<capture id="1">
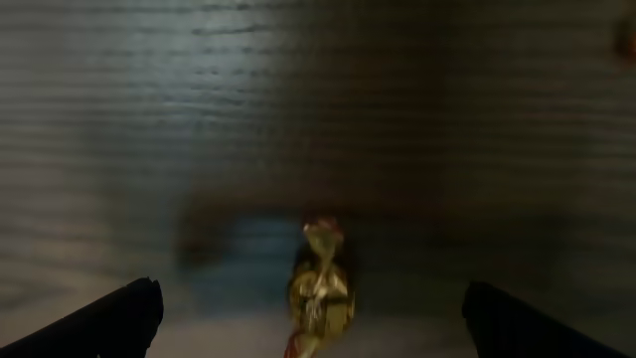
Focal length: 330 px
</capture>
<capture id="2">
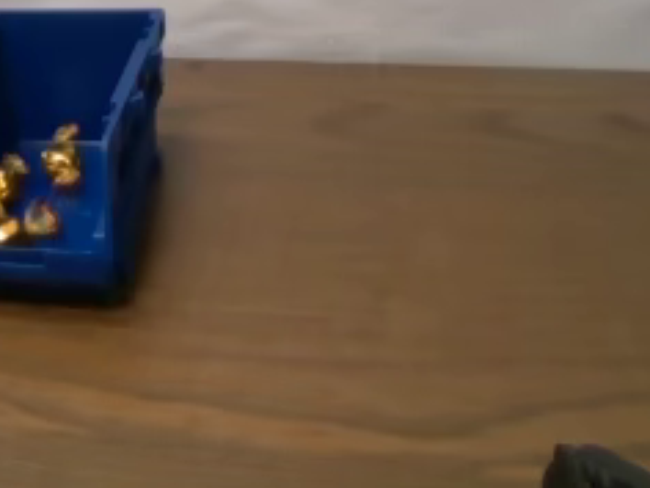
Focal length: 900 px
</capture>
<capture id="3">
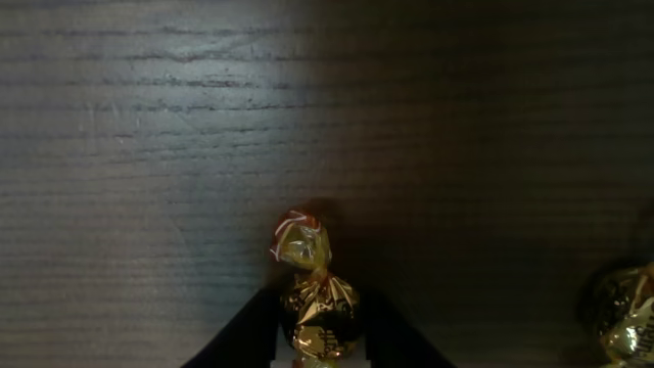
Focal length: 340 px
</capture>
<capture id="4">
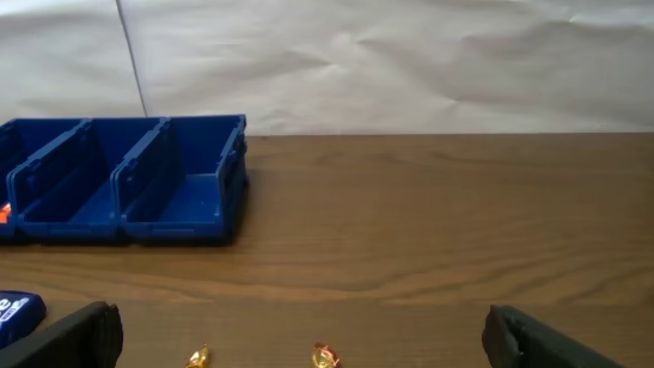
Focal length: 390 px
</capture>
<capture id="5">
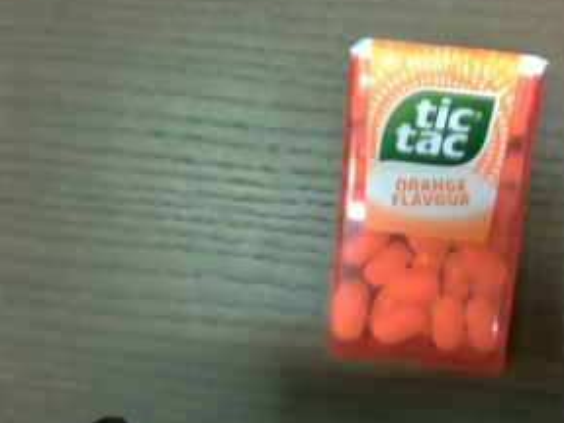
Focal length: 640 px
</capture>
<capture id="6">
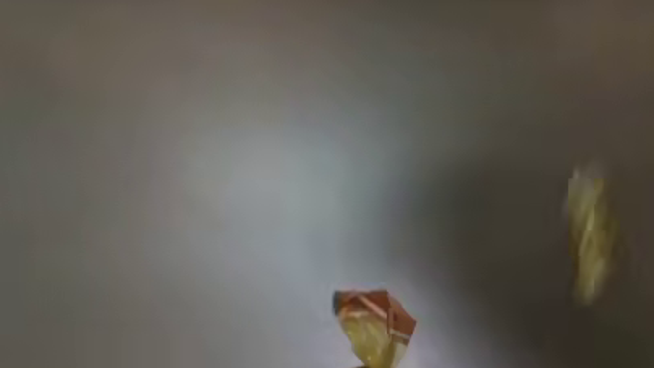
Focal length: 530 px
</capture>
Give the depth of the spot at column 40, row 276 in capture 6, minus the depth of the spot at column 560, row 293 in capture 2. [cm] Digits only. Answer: -13.1
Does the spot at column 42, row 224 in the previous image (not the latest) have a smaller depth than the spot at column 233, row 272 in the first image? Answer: No
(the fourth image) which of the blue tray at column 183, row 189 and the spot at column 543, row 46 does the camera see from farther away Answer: spot at column 543, row 46
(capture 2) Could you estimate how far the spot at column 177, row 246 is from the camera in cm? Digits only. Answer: 42.2
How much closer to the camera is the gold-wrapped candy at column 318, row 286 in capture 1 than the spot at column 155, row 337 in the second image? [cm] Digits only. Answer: 27.0
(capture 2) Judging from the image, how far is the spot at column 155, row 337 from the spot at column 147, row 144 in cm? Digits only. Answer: 10.1
